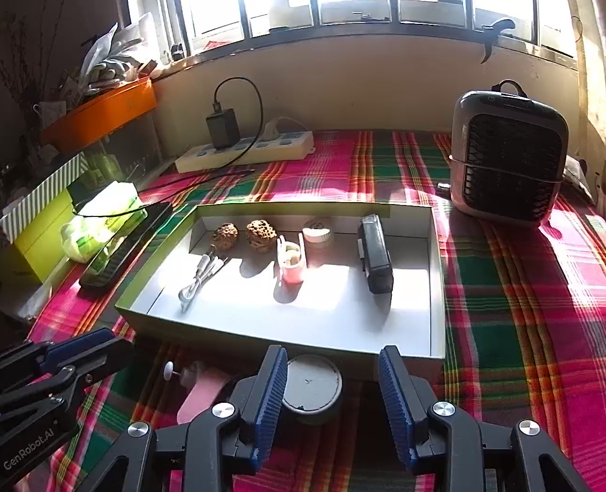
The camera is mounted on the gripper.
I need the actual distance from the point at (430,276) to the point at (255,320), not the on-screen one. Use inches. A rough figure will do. Around 6 inches, point to point.
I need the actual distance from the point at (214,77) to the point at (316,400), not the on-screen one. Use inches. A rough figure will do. Around 24 inches, point to point.
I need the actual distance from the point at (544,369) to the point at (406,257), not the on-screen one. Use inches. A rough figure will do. Around 6 inches, point to point.
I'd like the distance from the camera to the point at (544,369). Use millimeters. Maybe 134 millimeters.
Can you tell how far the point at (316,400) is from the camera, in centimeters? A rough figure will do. That's 13 centimeters.
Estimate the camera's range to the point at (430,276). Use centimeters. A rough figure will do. Depth: 21 centimeters.
